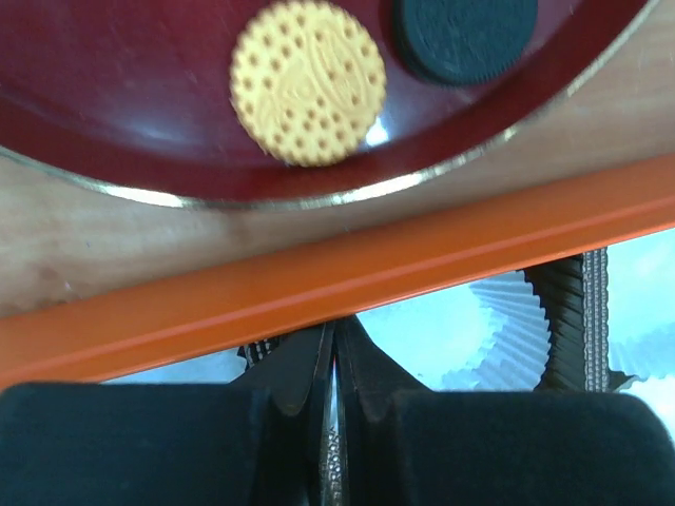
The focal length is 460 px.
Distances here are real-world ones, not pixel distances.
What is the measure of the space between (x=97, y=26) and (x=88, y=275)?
79 millimetres

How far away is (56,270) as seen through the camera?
0.15m

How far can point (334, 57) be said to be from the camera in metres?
0.14

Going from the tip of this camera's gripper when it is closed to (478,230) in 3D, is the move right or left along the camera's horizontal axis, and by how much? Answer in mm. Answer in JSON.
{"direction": "right", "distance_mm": 45}

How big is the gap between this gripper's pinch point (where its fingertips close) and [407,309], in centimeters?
3.2

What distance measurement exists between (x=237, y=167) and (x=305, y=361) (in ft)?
0.25

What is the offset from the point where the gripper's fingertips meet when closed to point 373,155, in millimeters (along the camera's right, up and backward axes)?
(14, 53, -3)

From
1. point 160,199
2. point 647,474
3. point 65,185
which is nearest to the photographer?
point 647,474

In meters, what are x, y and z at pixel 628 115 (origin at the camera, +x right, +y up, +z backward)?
(0.114, 0.054, -0.178)

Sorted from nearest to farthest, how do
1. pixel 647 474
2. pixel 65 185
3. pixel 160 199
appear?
pixel 647 474
pixel 160 199
pixel 65 185

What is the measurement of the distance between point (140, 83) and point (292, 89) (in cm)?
4.6

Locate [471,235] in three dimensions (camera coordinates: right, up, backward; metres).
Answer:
(0.041, 0.005, -0.139)

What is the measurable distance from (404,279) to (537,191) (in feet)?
0.27

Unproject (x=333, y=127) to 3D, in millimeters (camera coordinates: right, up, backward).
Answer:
(-1, 39, -143)

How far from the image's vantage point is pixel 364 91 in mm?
142

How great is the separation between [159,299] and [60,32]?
83mm

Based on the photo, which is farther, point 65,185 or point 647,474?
point 65,185

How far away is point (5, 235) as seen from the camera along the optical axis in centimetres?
14.7

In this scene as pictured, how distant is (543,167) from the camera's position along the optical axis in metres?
0.18

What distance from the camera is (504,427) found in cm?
3.2

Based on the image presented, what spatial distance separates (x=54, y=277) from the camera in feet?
0.50

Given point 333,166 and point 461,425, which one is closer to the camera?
point 461,425

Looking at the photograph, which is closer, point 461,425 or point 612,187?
point 461,425

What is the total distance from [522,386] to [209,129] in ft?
0.48

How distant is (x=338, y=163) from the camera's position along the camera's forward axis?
14.9cm

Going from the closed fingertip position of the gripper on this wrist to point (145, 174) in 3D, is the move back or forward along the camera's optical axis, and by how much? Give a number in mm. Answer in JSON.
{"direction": "back", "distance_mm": 18}

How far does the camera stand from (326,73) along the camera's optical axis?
0.14 metres
